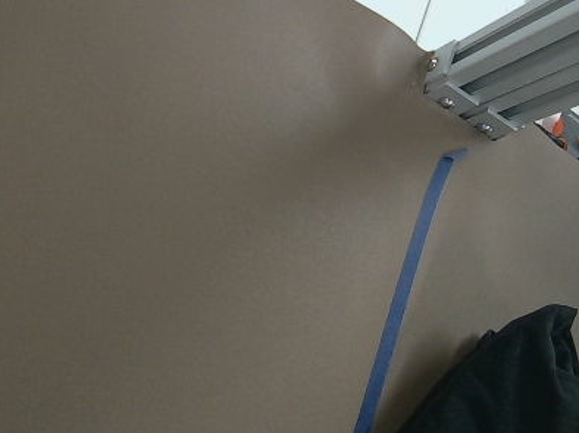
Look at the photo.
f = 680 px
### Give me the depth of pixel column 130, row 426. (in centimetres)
approximately 31.7 centimetres

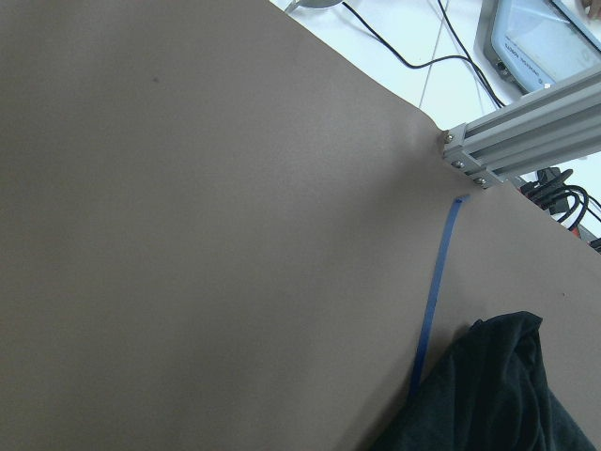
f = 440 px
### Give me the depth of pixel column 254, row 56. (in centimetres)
approximately 33.4 centimetres

